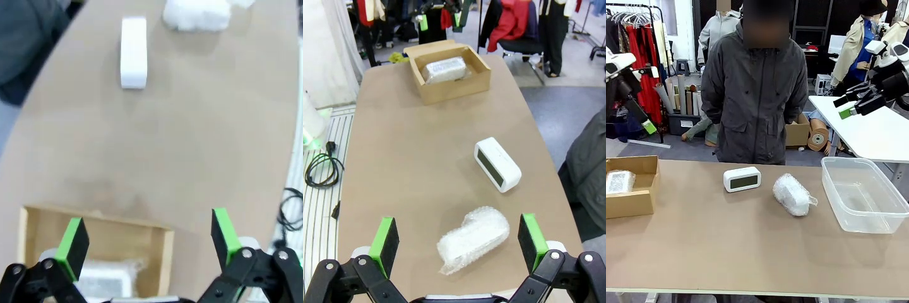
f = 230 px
Guess how far pixel x=119, y=290 is from the lens. [centimetres]

33.4 cm.

Give an estimate of the distance between the cardboard box at x=113, y=242 and pixel x=56, y=180. [centimetres]

16.2 cm.

Tell me the distance between the camera and pixel x=283, y=168. [centimetres]

47.7 cm.

